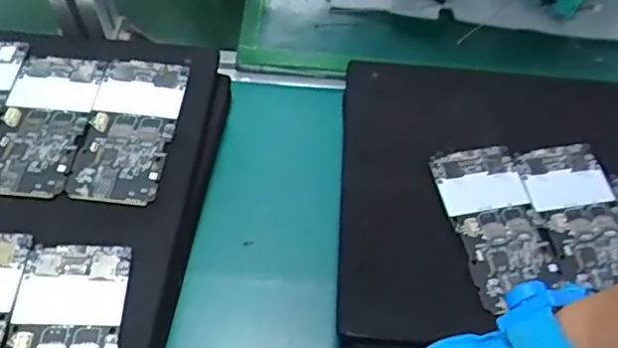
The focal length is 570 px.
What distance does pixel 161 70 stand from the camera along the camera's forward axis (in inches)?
18.41

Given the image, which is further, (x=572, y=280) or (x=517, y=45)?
(x=517, y=45)

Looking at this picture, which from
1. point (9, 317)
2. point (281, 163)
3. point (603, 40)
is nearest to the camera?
point (9, 317)

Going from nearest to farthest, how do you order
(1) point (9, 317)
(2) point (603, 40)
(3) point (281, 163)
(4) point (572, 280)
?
(1) point (9, 317) → (4) point (572, 280) → (3) point (281, 163) → (2) point (603, 40)

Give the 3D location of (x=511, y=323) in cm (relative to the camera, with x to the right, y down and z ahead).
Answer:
(7.8, 5.8, 21.9)

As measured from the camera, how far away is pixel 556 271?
1.334 feet

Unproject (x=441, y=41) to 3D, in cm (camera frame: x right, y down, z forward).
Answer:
(13.1, -13.1, 56.0)

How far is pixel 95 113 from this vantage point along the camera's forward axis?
0.439 m

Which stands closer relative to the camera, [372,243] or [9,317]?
[9,317]

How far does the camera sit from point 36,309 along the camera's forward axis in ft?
1.182

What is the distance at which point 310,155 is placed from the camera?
0.524m

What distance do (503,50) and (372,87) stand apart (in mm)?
160

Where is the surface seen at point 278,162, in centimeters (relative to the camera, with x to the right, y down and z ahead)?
(-2.7, -1.0, 50.9)

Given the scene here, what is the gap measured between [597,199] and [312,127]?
0.812ft

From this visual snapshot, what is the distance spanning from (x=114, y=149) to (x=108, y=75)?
7.3 centimetres

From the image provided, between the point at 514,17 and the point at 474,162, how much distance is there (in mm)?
204

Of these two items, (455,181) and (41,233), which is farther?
(455,181)

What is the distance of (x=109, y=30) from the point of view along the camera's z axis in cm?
50.0

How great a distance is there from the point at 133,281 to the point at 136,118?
13.3 cm

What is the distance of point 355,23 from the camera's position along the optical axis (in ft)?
1.881

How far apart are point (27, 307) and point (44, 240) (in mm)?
47

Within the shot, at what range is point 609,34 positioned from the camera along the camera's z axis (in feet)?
1.852

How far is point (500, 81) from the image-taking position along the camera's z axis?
0.496m
